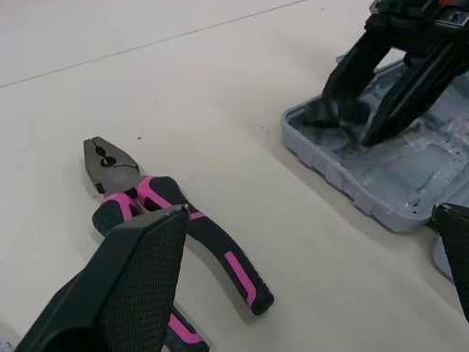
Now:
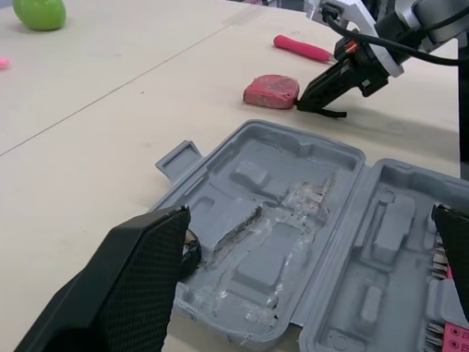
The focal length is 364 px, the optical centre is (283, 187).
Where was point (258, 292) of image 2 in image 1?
[403, 189]
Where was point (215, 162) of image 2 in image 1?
[385, 76]
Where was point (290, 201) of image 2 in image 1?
[449, 130]
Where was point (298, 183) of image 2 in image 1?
[461, 117]
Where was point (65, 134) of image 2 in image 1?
[254, 27]
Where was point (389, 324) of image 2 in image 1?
out of view
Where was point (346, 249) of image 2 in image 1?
out of view
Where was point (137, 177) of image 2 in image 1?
[308, 74]
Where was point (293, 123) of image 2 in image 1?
hidden
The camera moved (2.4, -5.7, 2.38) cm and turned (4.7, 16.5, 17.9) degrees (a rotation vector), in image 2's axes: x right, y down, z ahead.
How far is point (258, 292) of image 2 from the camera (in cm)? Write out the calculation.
Match in image 1: (403, 189)
Lens distortion: small
Corrected for the turn = (403, 189) rotated by (-4.7, -16.5, -17.9) degrees = (295, 198)
Disparity in y = 198 − 292 = -94 px
Pixels from centre = 198 − 187 = 11 px
Depth = (focal length × move down − pixels from centre × move ahead) ÷ disparity = (364 × (-5.7) − 11 × 2.38) ÷ (-94) = (-2074.8 − 26.18) ÷ (-94) = -2100.98 ÷ (-94) = 22.4 cm
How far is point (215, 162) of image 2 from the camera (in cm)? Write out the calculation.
Match in image 1: (385, 76)
Lens distortion: small
Corrected for the turn = (385, 76) rotated by (-4.7, -16.5, -17.9) degrees = (246, 101)
Disparity in y = 101 − 162 = -61 px
Pixels from centre = 101 − 187 = -86 px
Depth = (focal length × move down − pixels from centre × move ahead) ÷ disparity = (364 × (-5.7) − (-86) × 2.38) ÷ (-61) = (-2074.8 − (-204.68)) ÷ (-61) = -1870.12 ÷ (-61) = 30.7 cm
